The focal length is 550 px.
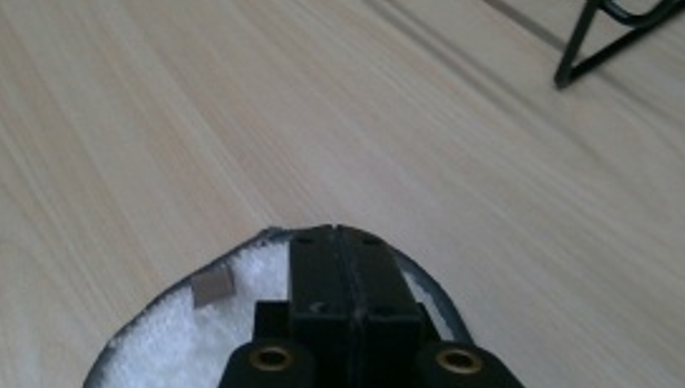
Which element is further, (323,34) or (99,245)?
(323,34)

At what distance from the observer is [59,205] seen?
0.174 m

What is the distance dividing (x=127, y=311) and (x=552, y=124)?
14.6 centimetres

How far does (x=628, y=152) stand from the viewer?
18.1cm

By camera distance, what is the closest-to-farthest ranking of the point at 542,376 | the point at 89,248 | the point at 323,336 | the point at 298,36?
the point at 323,336
the point at 542,376
the point at 89,248
the point at 298,36

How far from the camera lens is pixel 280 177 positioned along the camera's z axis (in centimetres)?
17.8

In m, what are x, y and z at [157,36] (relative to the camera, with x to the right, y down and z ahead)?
(-0.075, -0.063, 0.218)

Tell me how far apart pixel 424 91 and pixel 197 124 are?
8.0cm

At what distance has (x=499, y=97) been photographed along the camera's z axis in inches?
7.67

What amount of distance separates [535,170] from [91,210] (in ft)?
0.466

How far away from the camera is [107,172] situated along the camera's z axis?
181mm

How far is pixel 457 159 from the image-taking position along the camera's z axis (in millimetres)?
181

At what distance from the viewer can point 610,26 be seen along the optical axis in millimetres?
212

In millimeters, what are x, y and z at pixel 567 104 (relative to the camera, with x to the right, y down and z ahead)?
(74, -29, 193)

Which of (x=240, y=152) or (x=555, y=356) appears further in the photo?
(x=240, y=152)

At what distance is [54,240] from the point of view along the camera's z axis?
6.53 inches

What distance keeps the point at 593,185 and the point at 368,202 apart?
0.220ft

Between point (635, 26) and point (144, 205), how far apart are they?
7.11 inches

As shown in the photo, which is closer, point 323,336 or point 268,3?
point 323,336

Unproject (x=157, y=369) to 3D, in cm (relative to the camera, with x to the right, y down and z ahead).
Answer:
(-3.6, 3.4, 10.0)

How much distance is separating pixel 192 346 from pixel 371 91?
0.121 meters

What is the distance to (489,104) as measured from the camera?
0.633 ft

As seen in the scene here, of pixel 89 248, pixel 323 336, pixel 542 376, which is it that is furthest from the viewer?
pixel 89 248
